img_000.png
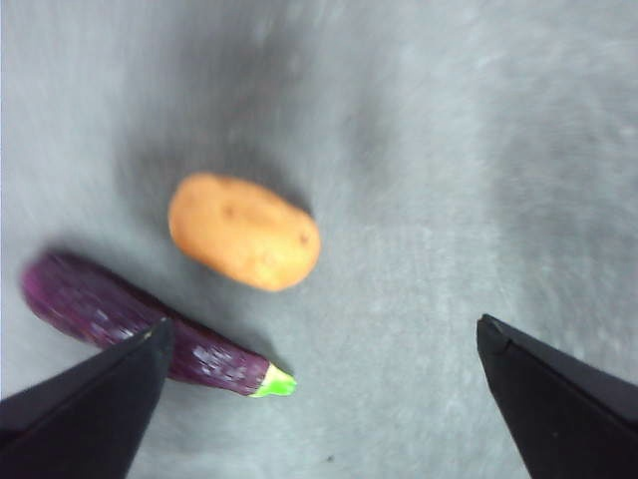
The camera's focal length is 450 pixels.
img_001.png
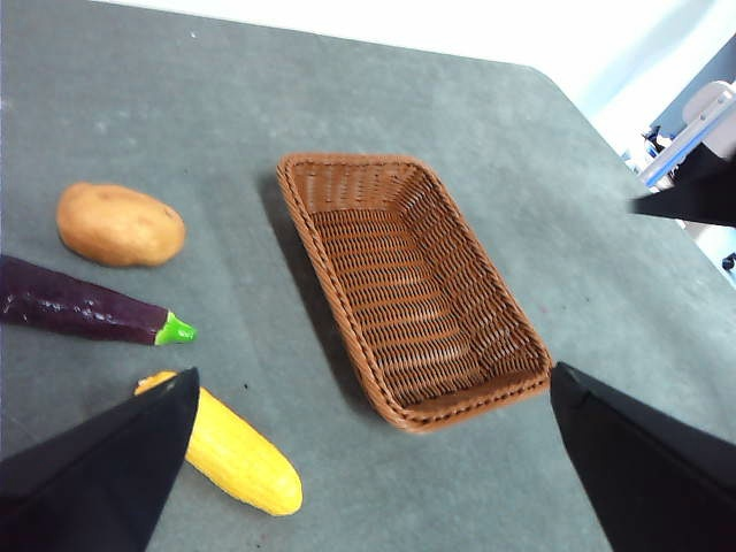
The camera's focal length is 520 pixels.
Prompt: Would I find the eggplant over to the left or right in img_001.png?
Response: left

